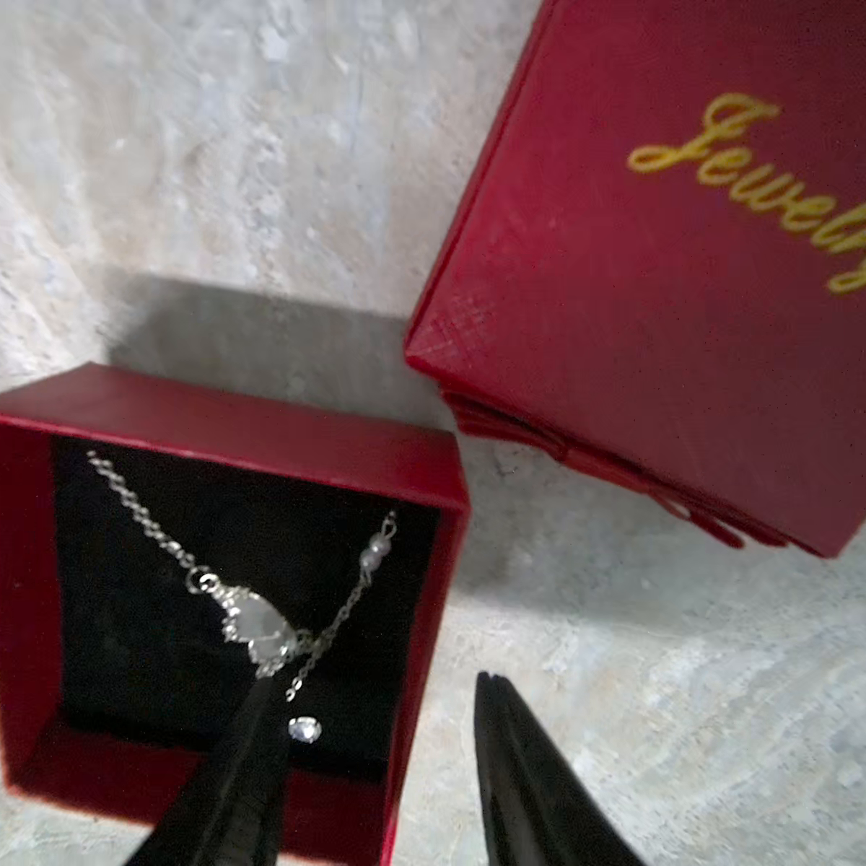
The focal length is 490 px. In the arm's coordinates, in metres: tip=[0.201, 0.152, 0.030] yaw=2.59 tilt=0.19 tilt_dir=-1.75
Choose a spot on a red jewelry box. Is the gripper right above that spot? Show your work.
Red jewelry box: pixel (745, 257)
Going straight down, the gripper lands at: (380, 638)
Offset right in the picture: about 0.056 m
Offset up in the picture: about 0.078 m
Picture right, in the arm's axes = (cos(yaw), sin(yaw)) = (cos(2.59), sin(2.59)) = (-0.852, 0.524)
Picture up, in the arm's axes = (-sin(yaw), cos(yaw)) = (-0.524, -0.852)
Move = offset right * picture right + offset up * picture up = 0.056 * (-0.852, 0.524) + 0.078 * (-0.524, -0.852) = (-0.089, -0.037) m
Goal = tip + move = (0.201, 0.152) + (-0.089, -0.037) = (0.112, 0.115) m
Distance to move = sqrt((-0.089)^2 + (-0.037)^2) = 0.096 m
Lined up (within 0.02 m)? 0.096 >= 0.02, so no
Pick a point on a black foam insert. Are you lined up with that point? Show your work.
Black foam insert: pixel (154, 683)
Going straight down, the gripper lands at: (380, 638)
Offset right in the picture: about -0.054 m
Offset up in the picture: about -0.013 m
Picture right, in the arm's axes = (cos(yaw), sin(yaw)) = (cos(2.59), sin(2.59)) = (-0.852, 0.524)
Picture up, in the arm's axes = (-sin(yaw), cos(yaw)) = (-0.524, -0.852)
Move = offset right * picture right + offset up * picture up = -0.054 * (-0.852, 0.524) + (-0.013) * (-0.524, -0.852) = (0.053, -0.017) m
Goal = tip + move = (0.201, 0.152) + (0.053, -0.017) = (0.254, 0.135) m
Distance to move = sqrt(0.053^2 + (-0.017)^2) = 0.056 m
Lined up (within 0.02 m)? 0.056 >= 0.02, so no
